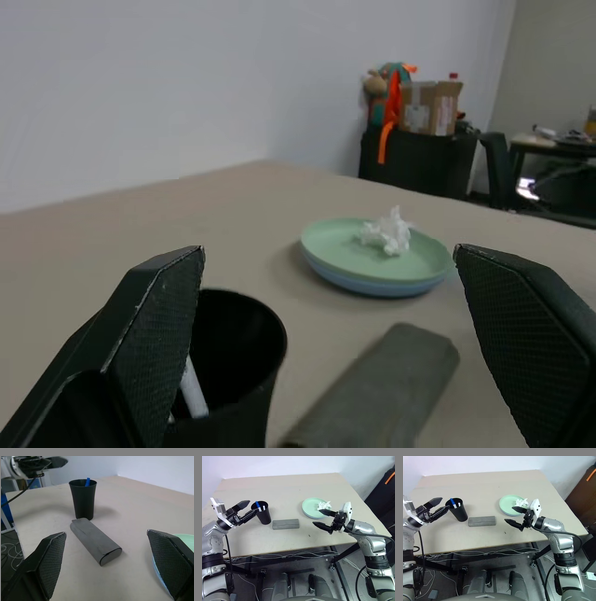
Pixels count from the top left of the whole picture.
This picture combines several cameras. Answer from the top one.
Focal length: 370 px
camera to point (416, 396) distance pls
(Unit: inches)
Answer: It's roughly 9.1 inches from the lens.
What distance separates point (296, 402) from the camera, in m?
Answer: Somewhere near 0.258 meters.
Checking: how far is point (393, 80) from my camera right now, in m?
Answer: The camera is 1.128 meters from point (393, 80).
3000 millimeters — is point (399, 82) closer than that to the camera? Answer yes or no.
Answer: Yes.
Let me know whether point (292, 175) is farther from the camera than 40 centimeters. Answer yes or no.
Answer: Yes.
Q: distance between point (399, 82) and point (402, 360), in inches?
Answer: It's about 41.1 inches.
